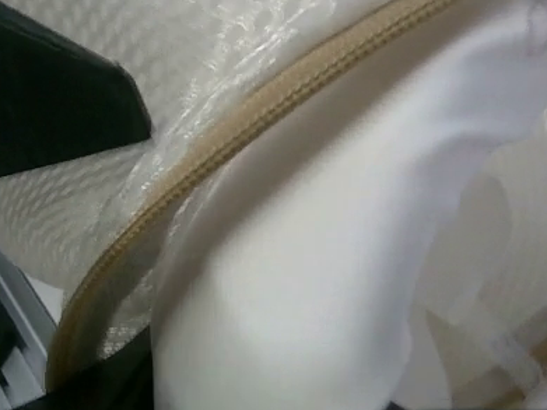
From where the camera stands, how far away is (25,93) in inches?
3.91

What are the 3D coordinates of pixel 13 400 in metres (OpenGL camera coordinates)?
(-0.167, -0.125, -0.334)

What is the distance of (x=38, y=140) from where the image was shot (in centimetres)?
10.4

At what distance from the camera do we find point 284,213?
0.08 metres

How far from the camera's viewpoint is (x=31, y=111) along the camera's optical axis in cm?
10.1

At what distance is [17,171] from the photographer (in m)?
0.11

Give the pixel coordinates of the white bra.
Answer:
(293,340)

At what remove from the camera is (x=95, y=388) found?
86 mm

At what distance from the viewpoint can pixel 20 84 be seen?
0.10 m

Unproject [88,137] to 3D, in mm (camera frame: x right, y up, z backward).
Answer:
(-35, 12, -102)

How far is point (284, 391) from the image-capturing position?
0.07 meters
